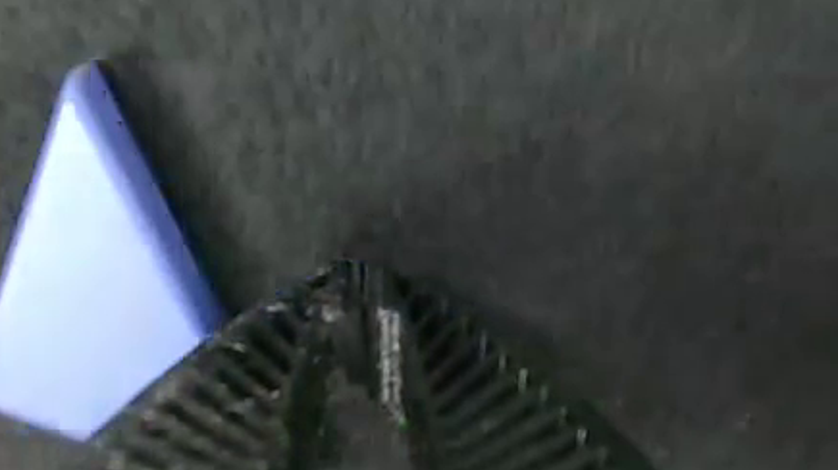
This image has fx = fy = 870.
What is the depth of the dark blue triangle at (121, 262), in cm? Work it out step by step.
Real size ≈ 2.6 cm
Edges: (16, 228), (212, 292)
Size in the image = √((212 - 16)² + (292 - 228)²) = 206 px
Distance from the camera = focal length · real size / size in the image = 870 · 2.6 / 206 = 11.0 cm
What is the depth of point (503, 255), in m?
0.12
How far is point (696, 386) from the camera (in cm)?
12.2
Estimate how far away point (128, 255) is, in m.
0.11
